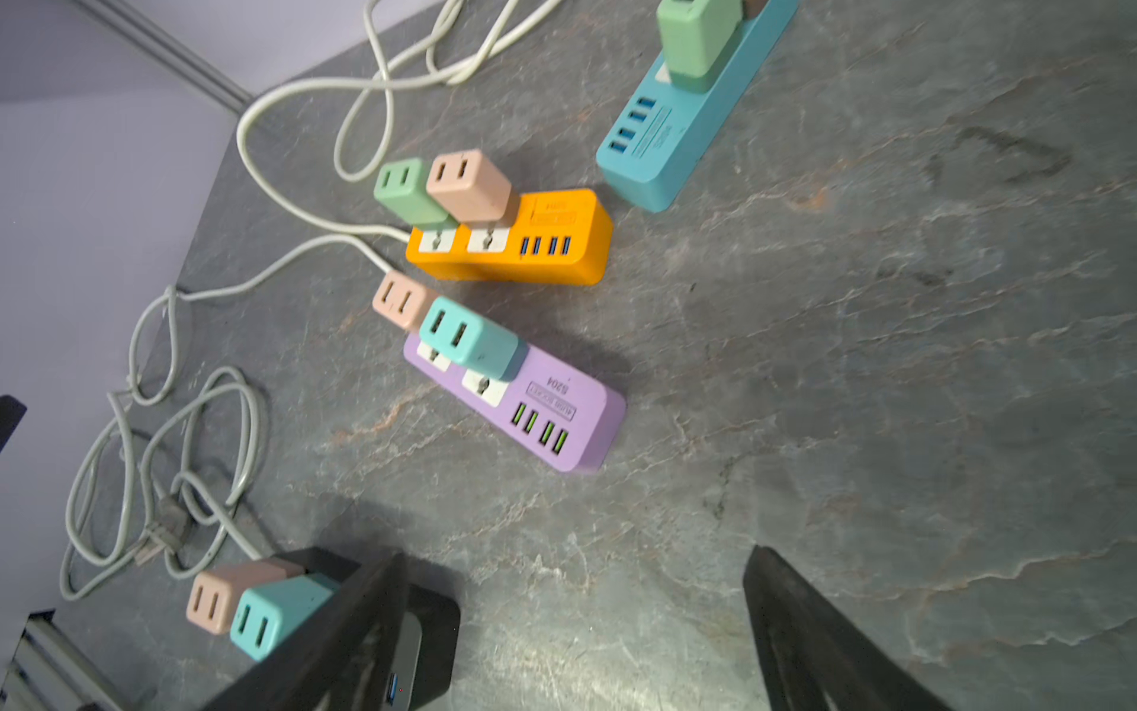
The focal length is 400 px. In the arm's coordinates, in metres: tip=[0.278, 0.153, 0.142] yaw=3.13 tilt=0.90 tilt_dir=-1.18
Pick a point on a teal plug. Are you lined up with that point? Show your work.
Teal plug: pixel (471, 338)
Going straight down, the gripper lands at: (683, 528)
Error right in the picture ≈ -0.081 m
Error up in the picture ≈ 0.085 m
Picture right, in the arm's axes = (cos(yaw), sin(yaw)) = (cos(3.13), sin(3.13)) = (-1.000, 0.012)
Picture up, in the arm's axes = (-sin(yaw), cos(yaw)) = (-0.012, -1.000)
Move = error right × picture right + error up × picture up = -0.081 × (-1.000, 0.012) + 0.085 × (-0.012, -1.000) = (0.080, -0.086) m
Goal = tip + move = (0.278, 0.153) + (0.080, -0.086) = (0.358, 0.067) m
Distance to move = √(0.080² + (-0.086)²) = 0.117 m
Lined up (within 0.02 m)? 0.117 ≥ 0.02, so no
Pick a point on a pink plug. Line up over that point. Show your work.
Pink plug: pixel (400, 301)
Going straight down, the gripper lands at: (683, 528)
Error right in the picture ≈ -0.135 m
Error up in the picture ≈ 0.115 m
Picture right, in the arm's axes = (cos(yaw), sin(yaw)) = (cos(3.13), sin(3.13)) = (-1.000, 0.012)
Picture up, in the arm's axes = (-sin(yaw), cos(yaw)) = (-0.012, -1.000)
Move = error right × picture right + error up × picture up = -0.135 × (-1.000, 0.012) + 0.115 × (-0.012, -1.000) = (0.134, -0.117) m
Goal = tip + move = (0.278, 0.153) + (0.134, -0.117) = (0.412, 0.036) m
Distance to move = √(0.134² + (-0.117)²) = 0.178 m
Lined up before moving (within 0.02 m)? 0.178 ≥ 0.02, so no
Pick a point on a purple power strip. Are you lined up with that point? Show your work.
Purple power strip: pixel (554, 412)
Going straight down, the gripper lands at: (683, 528)
Error right in the picture ≈ -0.059 m
Error up in the picture ≈ 0.055 m
Picture right, in the arm's axes = (cos(yaw), sin(yaw)) = (cos(3.13), sin(3.13)) = (-1.000, 0.012)
Picture up, in the arm's axes = (-sin(yaw), cos(yaw)) = (-0.012, -1.000)
Move = error right × picture right + error up × picture up = -0.059 × (-1.000, 0.012) + 0.055 × (-0.012, -1.000) = (0.058, -0.056) m
Goal = tip + move = (0.278, 0.153) + (0.058, -0.056) = (0.336, 0.097) m
Distance to move = √(0.058² + (-0.056)²) = 0.081 m
Lined up (within 0.02 m)? 0.081 ≥ 0.02, so no
